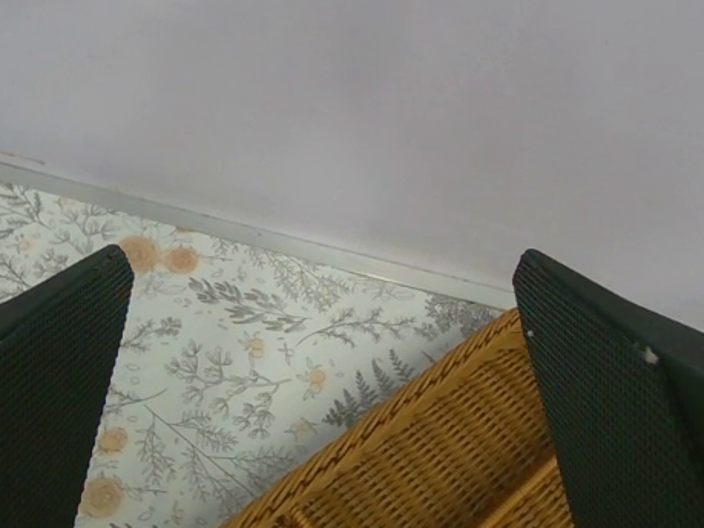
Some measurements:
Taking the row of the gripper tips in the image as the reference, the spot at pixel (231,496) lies below it.
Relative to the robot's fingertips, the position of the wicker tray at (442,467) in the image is lower.
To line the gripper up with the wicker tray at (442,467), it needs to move 8.7 cm to the right.
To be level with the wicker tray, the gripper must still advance 7.7 cm.
